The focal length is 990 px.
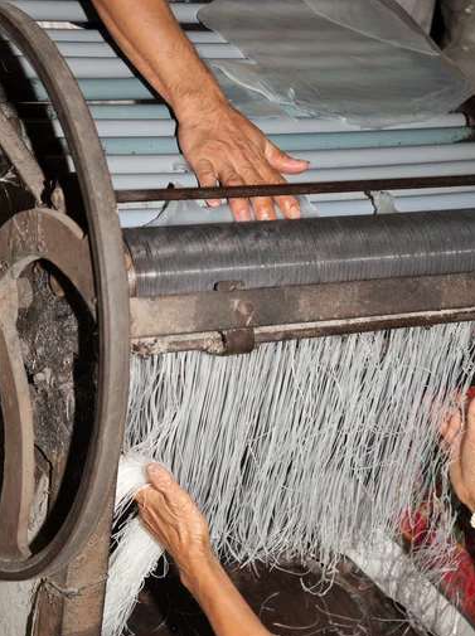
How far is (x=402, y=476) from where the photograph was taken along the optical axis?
2113 mm

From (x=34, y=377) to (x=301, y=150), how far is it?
70 centimetres

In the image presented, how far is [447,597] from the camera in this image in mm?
2772

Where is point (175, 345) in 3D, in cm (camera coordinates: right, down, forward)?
(-8, 4, 131)

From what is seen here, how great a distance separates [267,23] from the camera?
2.14 meters

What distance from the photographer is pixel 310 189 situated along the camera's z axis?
4.72 ft

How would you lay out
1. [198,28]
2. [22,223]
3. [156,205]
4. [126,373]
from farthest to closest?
[198,28] → [156,205] → [22,223] → [126,373]

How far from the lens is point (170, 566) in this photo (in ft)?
9.55

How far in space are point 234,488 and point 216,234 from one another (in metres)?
0.70

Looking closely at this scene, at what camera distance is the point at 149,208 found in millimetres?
1555

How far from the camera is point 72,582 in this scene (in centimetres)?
152

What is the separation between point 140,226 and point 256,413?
0.43 m

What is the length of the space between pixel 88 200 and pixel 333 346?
75cm

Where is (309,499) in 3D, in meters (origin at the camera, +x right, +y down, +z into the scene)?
(0.15, 0.38, 2.04)

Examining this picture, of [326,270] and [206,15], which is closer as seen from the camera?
[326,270]

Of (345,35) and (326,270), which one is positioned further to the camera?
(345,35)

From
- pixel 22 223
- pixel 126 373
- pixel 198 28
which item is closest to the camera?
pixel 126 373

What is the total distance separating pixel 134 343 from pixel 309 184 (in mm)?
375

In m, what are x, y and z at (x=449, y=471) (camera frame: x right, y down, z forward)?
(0.49, 0.36, 2.28)

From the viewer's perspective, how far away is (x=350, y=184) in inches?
57.4

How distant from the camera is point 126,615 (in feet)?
6.70

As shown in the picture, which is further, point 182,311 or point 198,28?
point 198,28

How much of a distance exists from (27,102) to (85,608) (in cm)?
88
